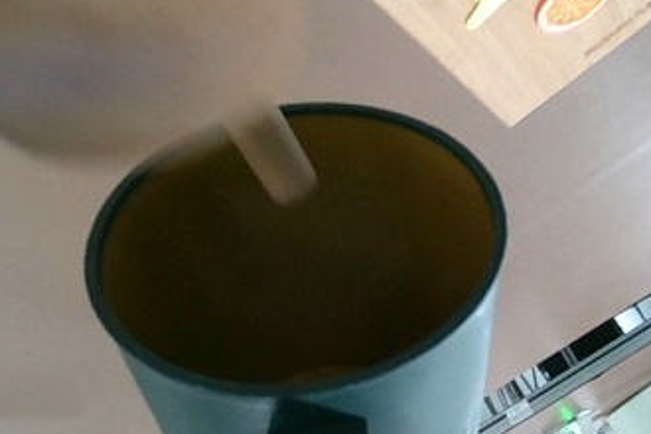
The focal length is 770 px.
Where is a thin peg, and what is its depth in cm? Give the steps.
Pixel: (269, 152)
Edges: (251, 171), (299, 141)
Span in the image = √((299 − 251)² + (171 − 141)²) = 57 px
Real span ≈ 1.3 cm
Depth = focal length × real span ÷ span in the image = 770 × 1.3 ÷ 57 = 17.6 cm
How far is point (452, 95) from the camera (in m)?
0.622
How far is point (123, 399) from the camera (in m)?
0.827
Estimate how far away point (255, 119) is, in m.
0.167
